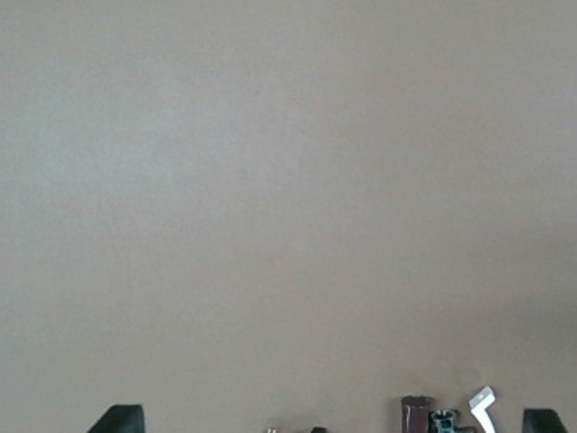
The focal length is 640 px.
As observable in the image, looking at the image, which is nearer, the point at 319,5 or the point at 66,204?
the point at 319,5

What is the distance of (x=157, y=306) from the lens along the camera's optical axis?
2.142 ft

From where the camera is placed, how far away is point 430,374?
621 millimetres

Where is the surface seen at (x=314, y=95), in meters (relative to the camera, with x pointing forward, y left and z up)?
(0.623, -0.027, 0.118)

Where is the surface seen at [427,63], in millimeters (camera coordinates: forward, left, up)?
(607, -135, 148)

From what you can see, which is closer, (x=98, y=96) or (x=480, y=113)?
(x=480, y=113)

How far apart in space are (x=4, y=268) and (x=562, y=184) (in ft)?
1.821

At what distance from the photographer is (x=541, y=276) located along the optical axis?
60.2 cm

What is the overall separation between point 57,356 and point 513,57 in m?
0.536

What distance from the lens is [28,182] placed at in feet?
2.176

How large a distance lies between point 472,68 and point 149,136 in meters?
0.321

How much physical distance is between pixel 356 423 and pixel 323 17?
0.400 metres

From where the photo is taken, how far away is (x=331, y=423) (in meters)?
0.636

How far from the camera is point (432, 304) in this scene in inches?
24.33

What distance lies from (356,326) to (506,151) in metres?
0.226

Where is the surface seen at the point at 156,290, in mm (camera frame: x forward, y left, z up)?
(652, 127, -72)

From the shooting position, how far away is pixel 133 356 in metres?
0.659

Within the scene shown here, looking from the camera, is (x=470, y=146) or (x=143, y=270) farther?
(x=143, y=270)

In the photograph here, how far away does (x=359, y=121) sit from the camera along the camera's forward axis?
61.9 centimetres

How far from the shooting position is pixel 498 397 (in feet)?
2.012

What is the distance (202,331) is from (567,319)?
35.9cm
